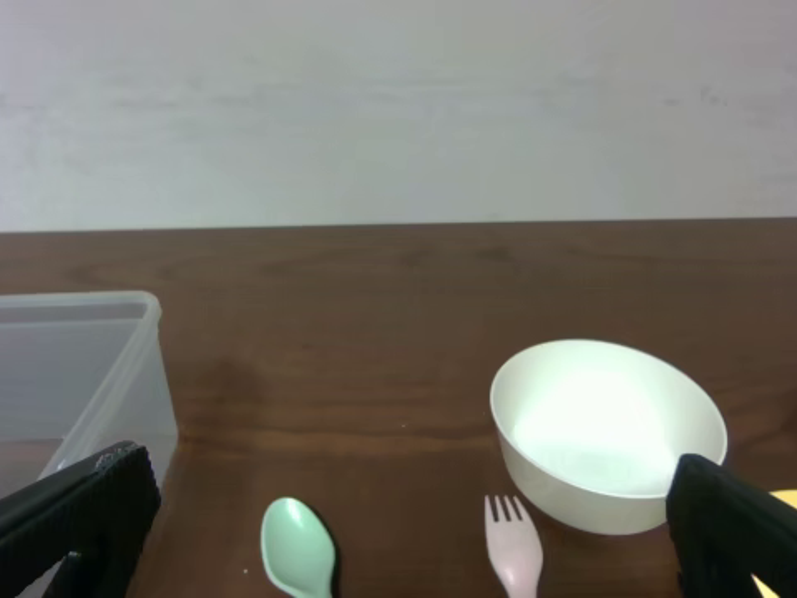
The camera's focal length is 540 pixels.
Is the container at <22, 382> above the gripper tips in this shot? Yes.
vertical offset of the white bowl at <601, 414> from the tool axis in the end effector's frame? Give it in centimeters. The up/down move of the end effector in its own frame that lines it up with the white bowl at <601, 414> is 13.4 cm down.
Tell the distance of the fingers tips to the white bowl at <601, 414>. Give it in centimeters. Estimated at 27.3 cm.
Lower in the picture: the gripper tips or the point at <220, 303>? The gripper tips are lower in the picture.
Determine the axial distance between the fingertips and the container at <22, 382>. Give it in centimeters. It's 19.1 cm.
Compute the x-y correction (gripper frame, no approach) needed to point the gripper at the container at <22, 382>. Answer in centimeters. The in-plane displacement from the gripper axis to the container at <22, 382> amounts to 22.6 cm to the left and 10.5 cm down.
